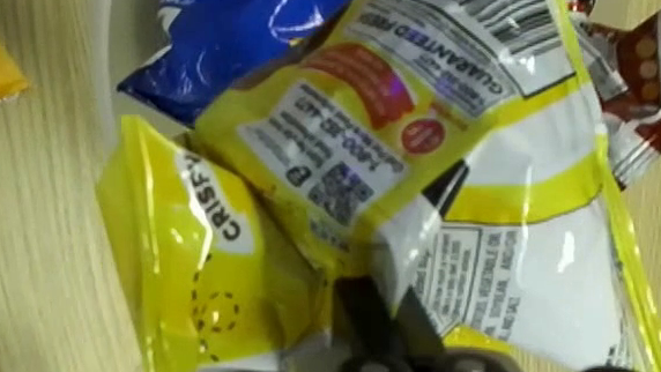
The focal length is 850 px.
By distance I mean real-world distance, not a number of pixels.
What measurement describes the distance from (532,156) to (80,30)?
211 mm

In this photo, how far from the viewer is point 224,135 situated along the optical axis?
0.18 meters

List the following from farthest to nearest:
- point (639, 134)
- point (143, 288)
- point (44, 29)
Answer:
point (44, 29)
point (639, 134)
point (143, 288)

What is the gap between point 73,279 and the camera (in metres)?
0.35

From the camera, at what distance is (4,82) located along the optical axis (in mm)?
258

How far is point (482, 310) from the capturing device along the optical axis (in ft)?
0.55

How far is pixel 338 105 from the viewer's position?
0.555 feet

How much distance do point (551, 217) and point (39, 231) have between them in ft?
0.76

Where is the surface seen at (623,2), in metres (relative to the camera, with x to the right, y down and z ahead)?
(0.142, -0.089, 0.450)

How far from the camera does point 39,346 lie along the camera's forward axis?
1.145 feet

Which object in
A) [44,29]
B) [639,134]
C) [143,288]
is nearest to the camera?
[143,288]

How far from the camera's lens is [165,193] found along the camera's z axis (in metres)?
0.16

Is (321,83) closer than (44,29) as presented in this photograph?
Yes

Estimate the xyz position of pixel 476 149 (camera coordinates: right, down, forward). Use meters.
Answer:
(0.026, -0.006, 0.159)

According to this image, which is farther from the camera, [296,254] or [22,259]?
[22,259]

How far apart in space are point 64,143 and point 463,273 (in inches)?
8.33

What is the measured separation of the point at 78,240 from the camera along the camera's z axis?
0.34 meters

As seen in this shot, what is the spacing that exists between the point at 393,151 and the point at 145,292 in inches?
2.14

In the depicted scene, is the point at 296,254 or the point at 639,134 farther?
the point at 639,134

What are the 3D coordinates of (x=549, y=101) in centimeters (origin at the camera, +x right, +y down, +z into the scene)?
(3.9, -1.5, 16.2)

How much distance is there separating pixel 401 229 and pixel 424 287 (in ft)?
0.05

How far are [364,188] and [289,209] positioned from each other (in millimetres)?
16

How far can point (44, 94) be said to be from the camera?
317 mm
